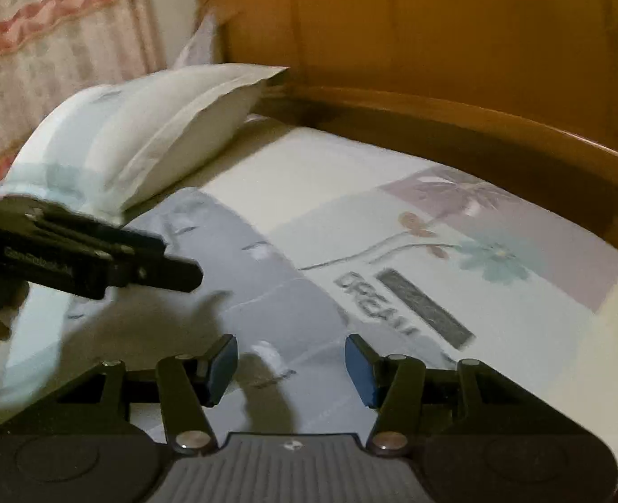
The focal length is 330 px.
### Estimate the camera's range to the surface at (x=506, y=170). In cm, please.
27.5

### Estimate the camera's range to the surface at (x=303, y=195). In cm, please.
33.4

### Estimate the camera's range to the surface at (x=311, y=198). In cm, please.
32.8

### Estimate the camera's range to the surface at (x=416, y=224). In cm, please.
25.2

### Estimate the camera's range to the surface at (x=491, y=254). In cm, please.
20.6

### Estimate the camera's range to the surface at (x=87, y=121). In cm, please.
41.5

